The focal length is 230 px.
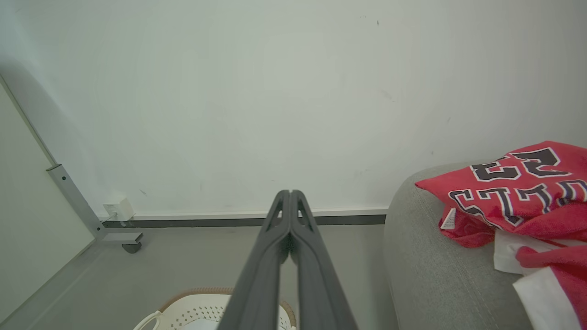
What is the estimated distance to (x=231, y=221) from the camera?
0.874 metres

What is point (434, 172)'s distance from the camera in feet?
1.294

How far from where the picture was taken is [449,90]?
1.735ft

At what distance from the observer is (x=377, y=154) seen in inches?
25.35

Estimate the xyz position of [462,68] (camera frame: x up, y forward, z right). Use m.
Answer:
(0.268, 0.502, 0.398)

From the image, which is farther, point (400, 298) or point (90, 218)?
point (90, 218)

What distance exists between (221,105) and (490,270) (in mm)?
670

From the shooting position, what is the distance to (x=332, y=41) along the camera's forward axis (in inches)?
20.54

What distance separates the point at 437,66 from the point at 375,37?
0.530 feet

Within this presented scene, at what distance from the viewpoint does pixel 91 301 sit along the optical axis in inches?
26.69

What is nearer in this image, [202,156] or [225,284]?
[225,284]

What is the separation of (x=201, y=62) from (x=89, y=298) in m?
0.815

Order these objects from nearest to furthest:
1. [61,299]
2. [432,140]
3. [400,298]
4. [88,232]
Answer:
[400,298] → [432,140] → [61,299] → [88,232]

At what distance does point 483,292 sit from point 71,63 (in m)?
1.087

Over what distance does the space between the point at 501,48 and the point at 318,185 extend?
55.8cm

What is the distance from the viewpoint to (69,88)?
0.695 m

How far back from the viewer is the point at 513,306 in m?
0.188

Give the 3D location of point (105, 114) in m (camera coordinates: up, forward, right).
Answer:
(0.229, 0.723, -0.622)

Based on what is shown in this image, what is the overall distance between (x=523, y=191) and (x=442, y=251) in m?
0.111

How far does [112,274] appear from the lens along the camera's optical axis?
0.768m

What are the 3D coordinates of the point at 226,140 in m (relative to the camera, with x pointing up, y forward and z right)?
(0.134, 0.702, -0.206)

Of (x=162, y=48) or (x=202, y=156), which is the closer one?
(x=162, y=48)

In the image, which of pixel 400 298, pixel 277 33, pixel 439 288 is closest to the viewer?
pixel 439 288
